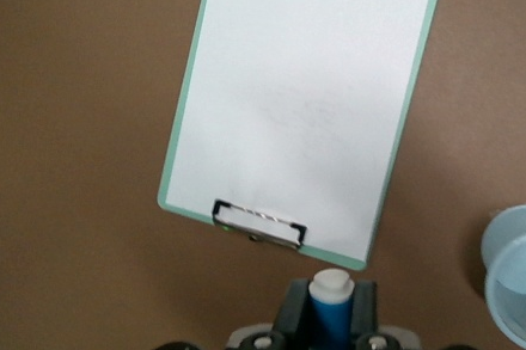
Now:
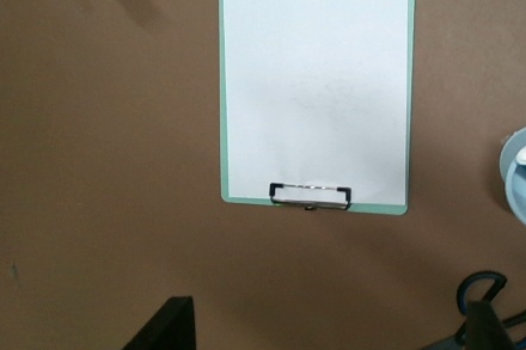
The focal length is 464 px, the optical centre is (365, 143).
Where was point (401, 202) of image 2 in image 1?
[360, 257]
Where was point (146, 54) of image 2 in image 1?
[109, 17]
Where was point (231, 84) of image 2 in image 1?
[198, 75]
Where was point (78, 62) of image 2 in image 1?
[28, 8]
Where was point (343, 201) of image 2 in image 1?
[295, 240]
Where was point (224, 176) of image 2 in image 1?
[165, 177]
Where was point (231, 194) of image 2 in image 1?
[168, 200]
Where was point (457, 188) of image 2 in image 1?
[428, 255]
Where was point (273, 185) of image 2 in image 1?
[218, 202]
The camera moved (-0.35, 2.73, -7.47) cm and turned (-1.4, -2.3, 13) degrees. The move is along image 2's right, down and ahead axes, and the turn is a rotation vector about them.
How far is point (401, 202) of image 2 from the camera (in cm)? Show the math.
Match in image 1: (360, 257)
Lens distortion: small
Corrected for the turn = (360, 257) rotated by (1.4, 2.3, -13) degrees = (403, 241)
Shift in y = 241 − 202 = 39 px
Pixels from centre = 241 − 143 = 98 px
Depth = (focal length × move down − pixels from centre × move ahead) / shift = (464 × 2.73 − 98 × (-7.47)) / 39 = (1266.72 − (-732.06)) / 39 = 1998.78 / 39 = 51.3 cm
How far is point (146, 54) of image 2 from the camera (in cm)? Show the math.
Match in image 1: (109, 17)
Lens distortion: small
Corrected for the turn = (109, 17) rotated by (1.4, 2.3, -13) degrees = (109, 66)
Shift in x = 109 − 146 = -37 px
Pixels from centre = 109 − 365 = -256 px
Depth = (focal length × move right − pixels from centre × move ahead) / shift = (464 × (-0.35) − (-256) × (-7.47)) / (-37) = (-162.4 − 1912.32) / (-37) = -2074.72 / (-37) = 56.1 cm
